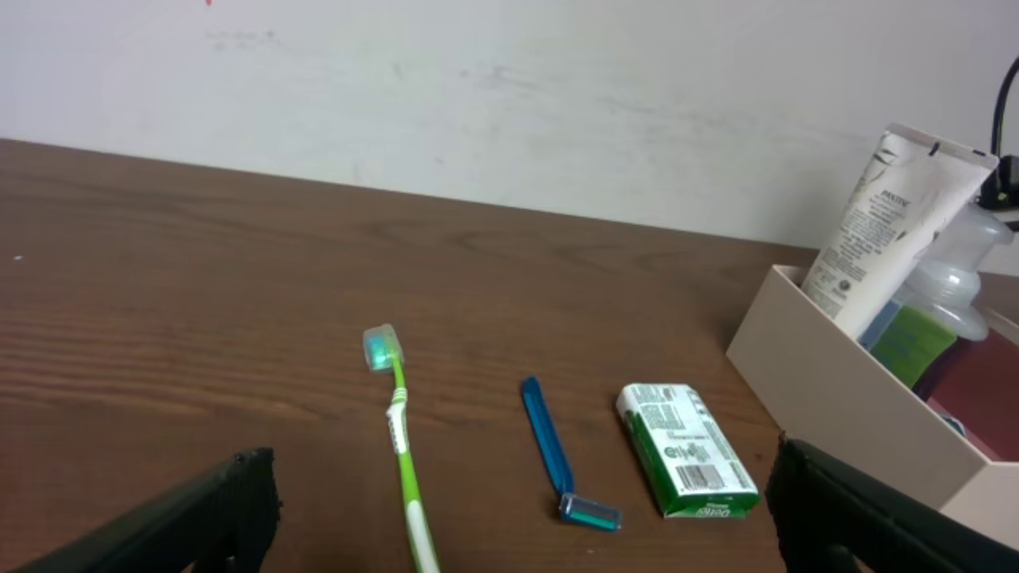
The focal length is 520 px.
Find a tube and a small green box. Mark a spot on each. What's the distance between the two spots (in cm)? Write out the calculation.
Tube: pixel (925, 174), depth ~ 31.1 cm
Small green box: pixel (702, 484), depth ~ 28.5 cm
Difference in the image plane ~ 23.1 cm
Depth difference = 31.1 - 28.5 = 2.6 cm
Total distance = sqrt(difference in the image plane**2 + depth difference**2) = sqrt(23.1**2 + 2.6**2) = 23.2 cm
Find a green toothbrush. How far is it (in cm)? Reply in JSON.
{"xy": [384, 352], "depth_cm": 34.5}
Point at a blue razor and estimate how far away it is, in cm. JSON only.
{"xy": [581, 511], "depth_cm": 27.4}
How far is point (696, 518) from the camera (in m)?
0.30
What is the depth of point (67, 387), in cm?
28.4
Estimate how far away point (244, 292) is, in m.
0.39
